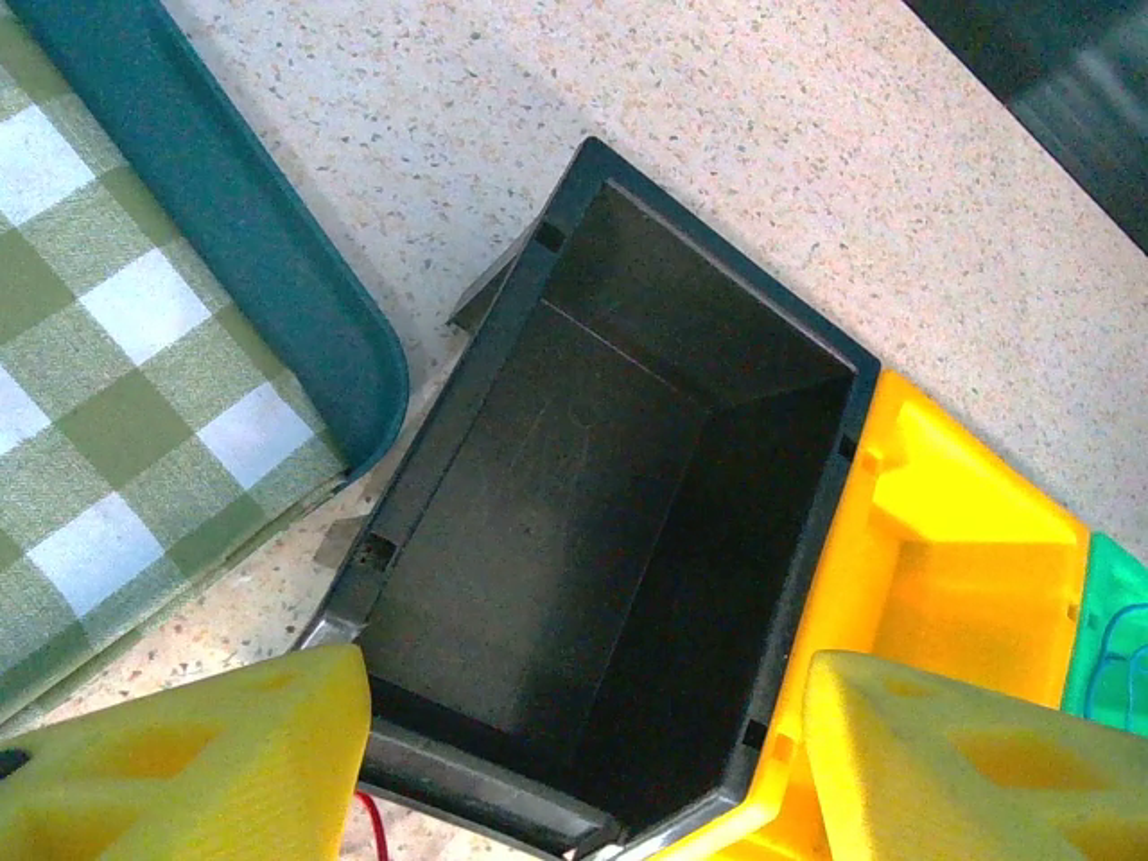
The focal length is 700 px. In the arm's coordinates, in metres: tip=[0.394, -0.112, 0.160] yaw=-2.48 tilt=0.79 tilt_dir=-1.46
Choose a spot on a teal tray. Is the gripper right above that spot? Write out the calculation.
Teal tray: at (121, 52)
Spot straight below the gripper: (370, 610)
Offset right in the image ≈ -0.084 m
Offset up in the image ≈ 0.164 m
Image right, in the arm's axes = (cos(yaw), sin(yaw)) = (cos(-2.48), sin(-2.48)) = (-0.789, -0.614)
Image up, in the arm's axes = (-sin(yaw), cos(yaw)) = (0.614, -0.789)
Move = offset right × image right + offset up × image up = -0.084 × (-0.789, -0.614) + 0.164 × (0.614, -0.789) = (0.167, -0.078) m
Target = tip + move = (0.394, -0.112) + (0.167, -0.078) = (0.561, -0.190) m
Distance to move = √(0.167² + (-0.078)²) = 0.184 m
Lined up (within 0.02 m)? 0.184 ≥ 0.02, so no
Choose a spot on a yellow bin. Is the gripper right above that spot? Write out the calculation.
Yellow bin: at (951, 569)
Spot straight below the gripper: (370, 610)
Offset right in the image ≈ 0.233 m
Offset up in the image ≈ 0.011 m
Image right, in the arm's axes = (cos(yaw), sin(yaw)) = (cos(-2.48), sin(-2.48)) = (-0.789, -0.614)
Image up, in the arm's axes = (-sin(yaw), cos(yaw)) = (0.614, -0.789)
Move = offset right × image right + offset up × image up = 0.233 × (-0.789, -0.614) + 0.011 × (0.614, -0.789) = (-0.177, -0.152) m
Target = tip + move = (0.394, -0.112) + (-0.177, -0.152) = (0.217, -0.264) m
Distance to move = √((-0.177)² + (-0.152)²) = 0.233 m
Lined up (within 0.02 m)? 0.233 ≥ 0.02, so no
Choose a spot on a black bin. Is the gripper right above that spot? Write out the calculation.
Black bin: at (571, 587)
Spot straight below the gripper: (370, 610)
Offset right in the image ≈ 0.069 m
Offset up in the image ≈ 0.006 m
Image right, in the arm's axes = (cos(yaw), sin(yaw)) = (cos(-2.48), sin(-2.48)) = (-0.789, -0.614)
Image up, in the arm's axes = (-sin(yaw), cos(yaw)) = (0.614, -0.789)
Move = offset right × image right + offset up × image up = 0.069 × (-0.789, -0.614) + 0.006 × (0.614, -0.789) = (-0.051, -0.047) m
Target = tip + move = (0.394, -0.112) + (-0.051, -0.047) = (0.343, -0.159) m
Distance to move = √((-0.051)² + (-0.047)²) = 0.069 m
Lined up (within 0.02 m)? 0.069 ≥ 0.02, so no
